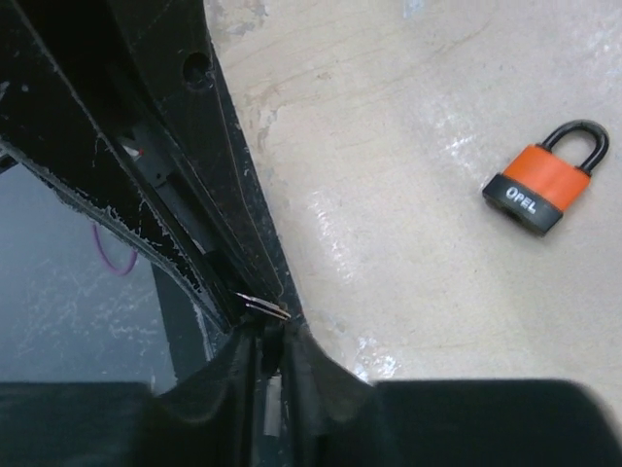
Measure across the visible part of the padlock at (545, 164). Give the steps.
Physical span ≈ 4.1 cm
Edge pixels: (528, 147), (577, 197)
Span in pixels = √((577 − 528)² + (197 − 147)²) = 70 px
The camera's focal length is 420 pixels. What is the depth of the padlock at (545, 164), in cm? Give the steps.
Distance = focal length × physical span ÷ span in pixels = 420 × 4.1 ÷ 70 = 24.6 cm
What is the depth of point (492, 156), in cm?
29.1
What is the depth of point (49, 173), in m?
0.088
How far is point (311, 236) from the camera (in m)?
0.357
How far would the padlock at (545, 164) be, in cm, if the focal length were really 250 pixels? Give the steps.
Distance = focal length × physical span ÷ span in pixels = 250 × 4.1 ÷ 70 = 14.6 cm
